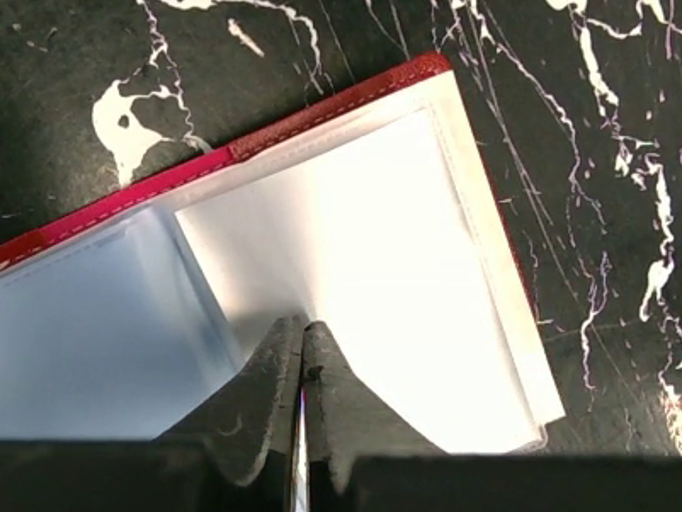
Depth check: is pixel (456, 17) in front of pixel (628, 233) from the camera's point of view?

Yes

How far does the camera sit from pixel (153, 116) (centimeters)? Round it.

15 cm

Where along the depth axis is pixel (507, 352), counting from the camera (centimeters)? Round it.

19 cm

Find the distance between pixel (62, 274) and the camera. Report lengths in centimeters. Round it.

14 cm

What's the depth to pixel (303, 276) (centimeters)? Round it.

16 cm

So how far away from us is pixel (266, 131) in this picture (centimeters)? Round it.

15 cm

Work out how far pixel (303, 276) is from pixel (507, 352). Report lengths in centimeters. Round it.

7 cm

